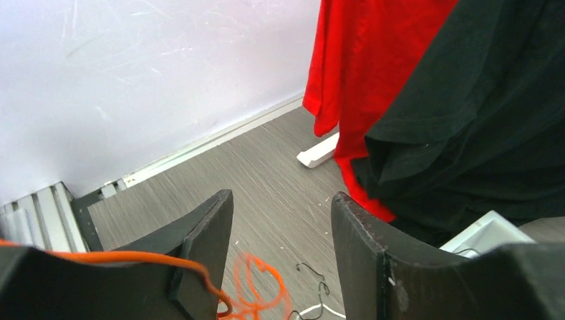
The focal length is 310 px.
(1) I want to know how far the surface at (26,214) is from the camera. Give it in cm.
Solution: 52 cm
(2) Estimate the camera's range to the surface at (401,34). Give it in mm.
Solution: 387 mm
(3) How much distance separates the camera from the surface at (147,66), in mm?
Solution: 558 mm
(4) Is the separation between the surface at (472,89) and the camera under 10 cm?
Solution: no
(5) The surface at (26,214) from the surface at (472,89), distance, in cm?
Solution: 67 cm
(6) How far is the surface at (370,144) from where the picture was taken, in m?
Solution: 0.30 m
